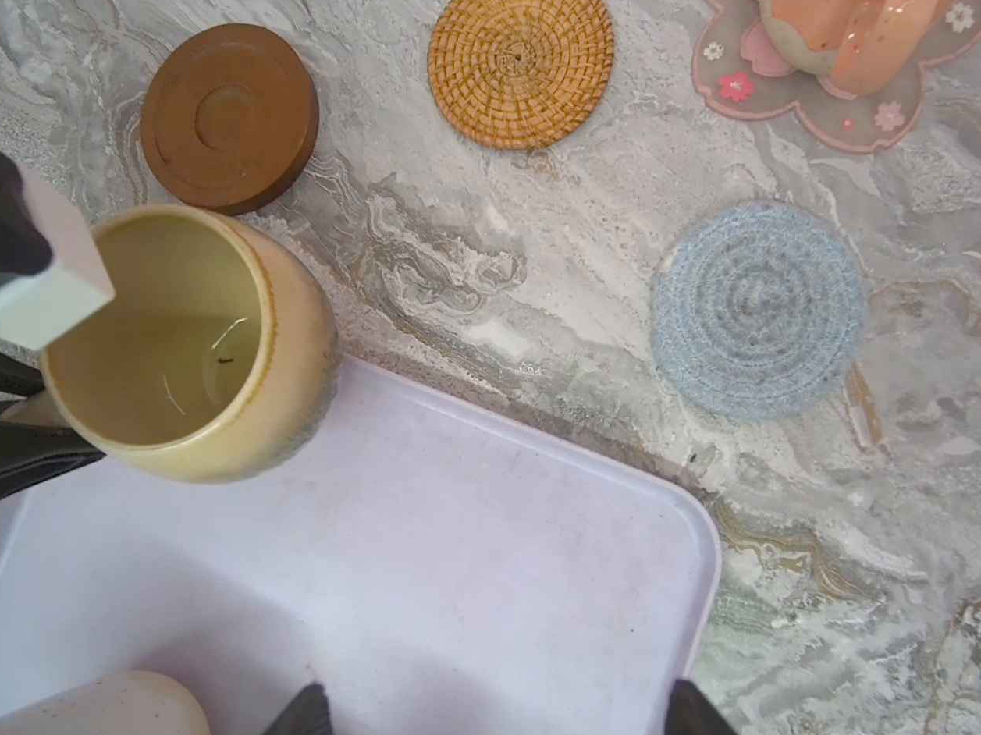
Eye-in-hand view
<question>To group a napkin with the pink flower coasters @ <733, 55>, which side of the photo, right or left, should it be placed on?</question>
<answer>right</answer>
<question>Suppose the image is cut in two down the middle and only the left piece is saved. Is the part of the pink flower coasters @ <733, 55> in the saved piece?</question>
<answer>no</answer>
